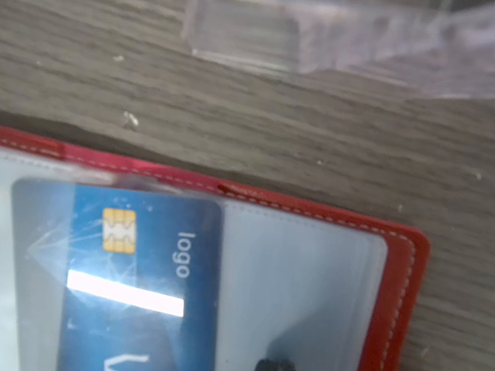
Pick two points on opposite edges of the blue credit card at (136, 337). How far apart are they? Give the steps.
True span ~ 4.3 cm
Edges: (60, 332), (214, 344)
Span in the image = sqrt((214 - 60)**2 + (344 - 332)**2) = 154 px
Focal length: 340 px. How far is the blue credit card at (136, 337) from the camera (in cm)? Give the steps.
Distance from the camera = focal length * true span / span in the image = 340 * 4.3 / 154 = 9.5 cm
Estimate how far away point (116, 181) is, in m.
0.092
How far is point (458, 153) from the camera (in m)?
0.088
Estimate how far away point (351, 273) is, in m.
0.092
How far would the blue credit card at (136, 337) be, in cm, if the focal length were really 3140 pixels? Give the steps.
Distance from the camera = focal length * true span / span in the image = 3140 * 4.3 / 154 = 87.7 cm
